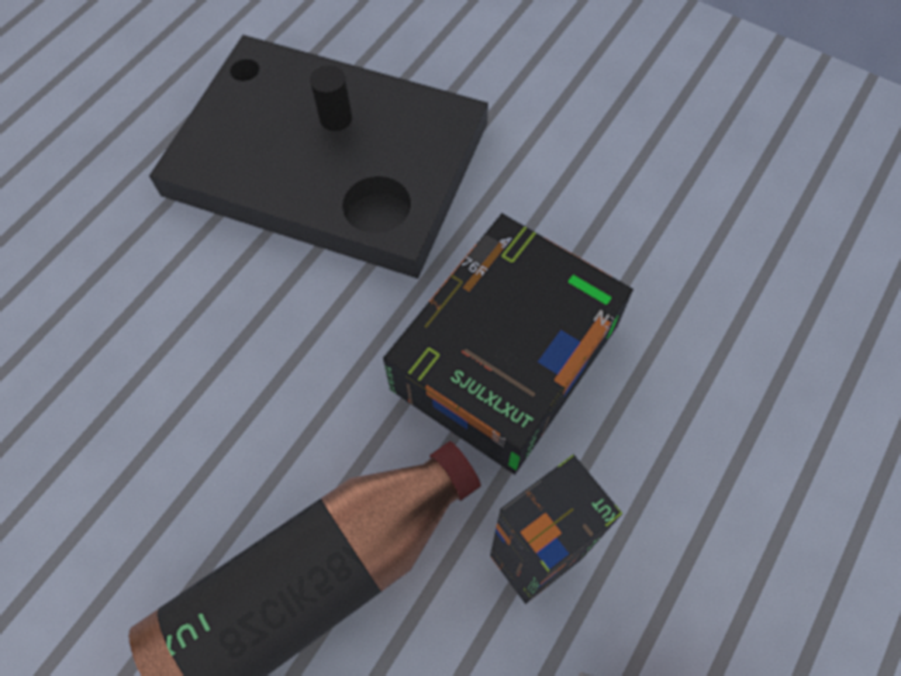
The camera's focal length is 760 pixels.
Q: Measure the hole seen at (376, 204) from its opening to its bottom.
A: 1.9 centimetres
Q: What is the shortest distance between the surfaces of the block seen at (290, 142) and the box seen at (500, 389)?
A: 3.2 centimetres
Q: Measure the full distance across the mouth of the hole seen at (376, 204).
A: 4.5 centimetres
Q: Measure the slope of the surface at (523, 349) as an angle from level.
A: 0°
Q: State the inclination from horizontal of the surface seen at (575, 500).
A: 0°
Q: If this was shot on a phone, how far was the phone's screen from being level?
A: 25°
